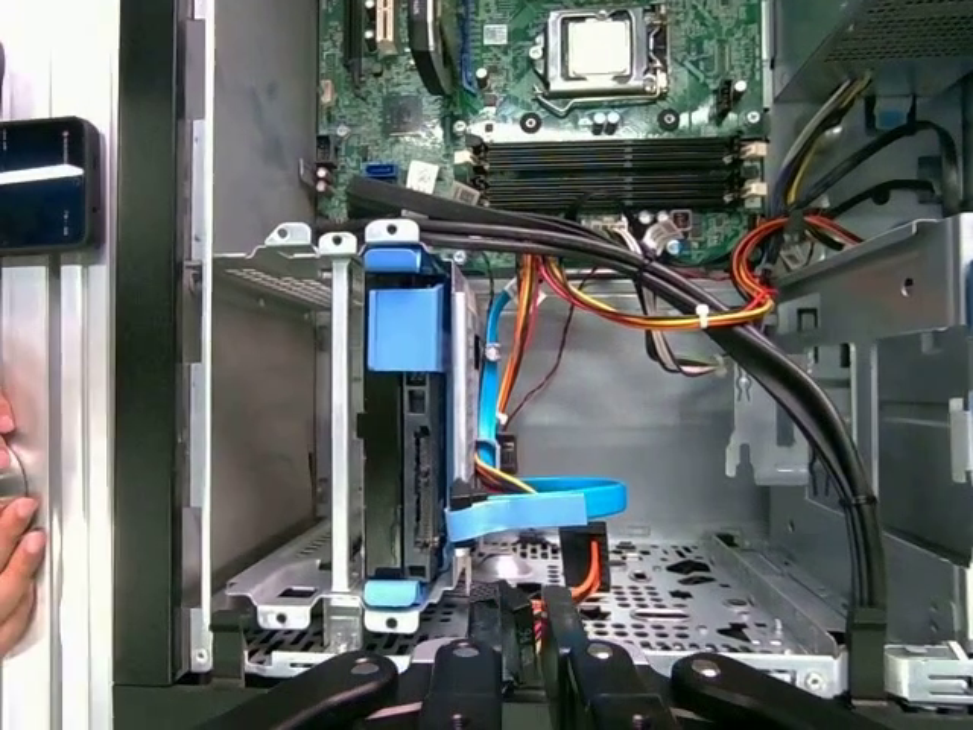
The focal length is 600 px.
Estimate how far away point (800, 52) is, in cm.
29.7
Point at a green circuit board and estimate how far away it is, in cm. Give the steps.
Location: (715, 34)
Edges: (321, 110), (762, 110)
Size in pixels = 762 − 321 = 441 px
Real size ≈ 24.3 cm
Depth = focal length × real size / size in pixels = 600 × 24.3 / 441 = 33.1 cm
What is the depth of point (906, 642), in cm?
19.8
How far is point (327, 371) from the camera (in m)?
0.350
